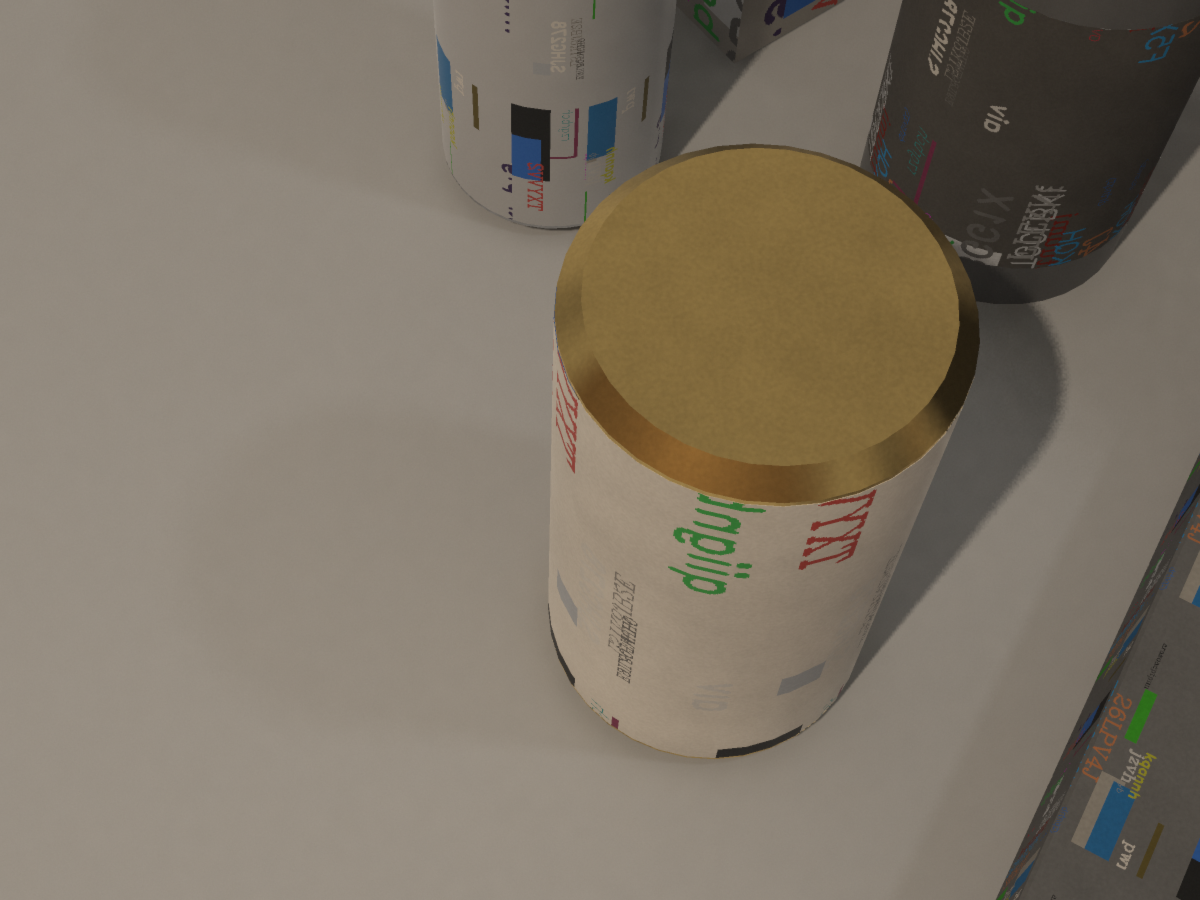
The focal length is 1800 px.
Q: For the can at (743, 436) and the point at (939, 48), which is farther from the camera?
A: The point at (939, 48)
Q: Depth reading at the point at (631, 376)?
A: 268 mm
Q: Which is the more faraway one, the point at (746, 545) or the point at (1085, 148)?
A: The point at (1085, 148)
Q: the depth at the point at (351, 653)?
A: 375 mm
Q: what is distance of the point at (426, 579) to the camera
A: 384 mm
